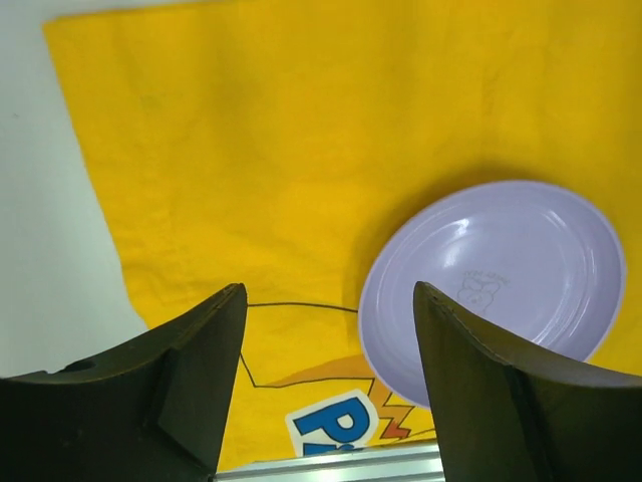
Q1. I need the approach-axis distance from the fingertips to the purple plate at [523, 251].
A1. Roughly 103 millimeters

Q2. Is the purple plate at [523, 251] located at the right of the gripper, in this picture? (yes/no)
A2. Yes

